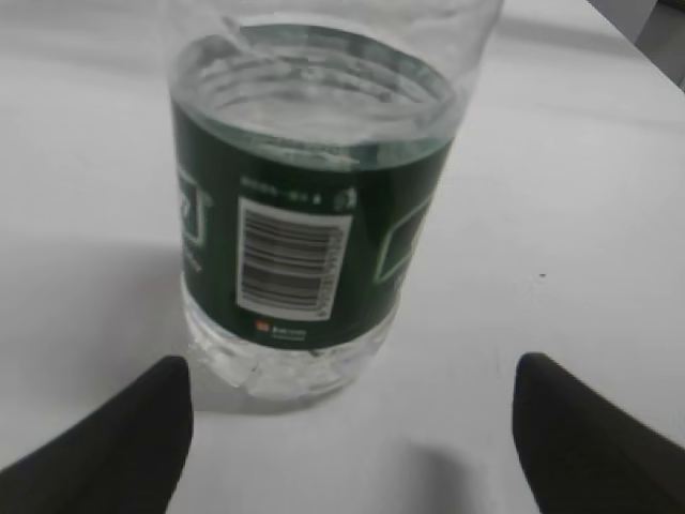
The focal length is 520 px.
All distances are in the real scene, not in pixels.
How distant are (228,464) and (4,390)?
0.06 meters

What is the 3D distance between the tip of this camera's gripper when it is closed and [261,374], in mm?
25

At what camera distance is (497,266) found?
0.599 ft

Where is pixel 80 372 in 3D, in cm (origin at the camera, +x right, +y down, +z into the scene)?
(-6.4, 3.2, 13.0)

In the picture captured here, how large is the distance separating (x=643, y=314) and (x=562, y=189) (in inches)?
2.84

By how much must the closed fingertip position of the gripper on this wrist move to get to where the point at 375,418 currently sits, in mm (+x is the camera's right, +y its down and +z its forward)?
(5, 9, 12)

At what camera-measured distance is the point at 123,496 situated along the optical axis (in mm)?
87

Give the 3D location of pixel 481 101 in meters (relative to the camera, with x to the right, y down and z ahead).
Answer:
(0.075, -0.075, 0.286)

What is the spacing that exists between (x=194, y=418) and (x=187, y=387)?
0.057 feet

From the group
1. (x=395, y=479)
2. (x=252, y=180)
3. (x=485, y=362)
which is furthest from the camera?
(x=485, y=362)

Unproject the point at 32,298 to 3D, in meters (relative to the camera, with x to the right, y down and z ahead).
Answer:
(-0.084, 0.016, 0.144)

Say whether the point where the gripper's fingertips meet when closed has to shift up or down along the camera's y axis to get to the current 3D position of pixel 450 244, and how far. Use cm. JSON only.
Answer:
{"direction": "up", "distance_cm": 3.3}

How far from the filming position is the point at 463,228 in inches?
7.69

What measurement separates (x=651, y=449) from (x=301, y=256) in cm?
6.6

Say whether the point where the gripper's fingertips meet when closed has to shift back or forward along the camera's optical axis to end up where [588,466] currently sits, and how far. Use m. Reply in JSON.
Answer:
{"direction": "back", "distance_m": 0.032}

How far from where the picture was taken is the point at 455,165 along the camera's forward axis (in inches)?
9.16

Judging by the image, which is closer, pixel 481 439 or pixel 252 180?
pixel 252 180

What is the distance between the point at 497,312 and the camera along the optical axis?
16.6 centimetres

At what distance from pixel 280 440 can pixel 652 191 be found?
206 mm

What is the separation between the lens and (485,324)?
161mm

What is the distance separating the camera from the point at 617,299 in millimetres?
179

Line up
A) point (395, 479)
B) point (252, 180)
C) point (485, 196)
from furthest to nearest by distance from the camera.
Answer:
point (485, 196)
point (395, 479)
point (252, 180)

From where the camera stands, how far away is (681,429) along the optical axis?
14.5 centimetres

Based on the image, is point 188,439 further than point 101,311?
No

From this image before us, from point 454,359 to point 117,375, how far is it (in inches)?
3.51

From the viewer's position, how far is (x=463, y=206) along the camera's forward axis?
0.680 ft

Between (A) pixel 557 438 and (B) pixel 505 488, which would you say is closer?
(A) pixel 557 438
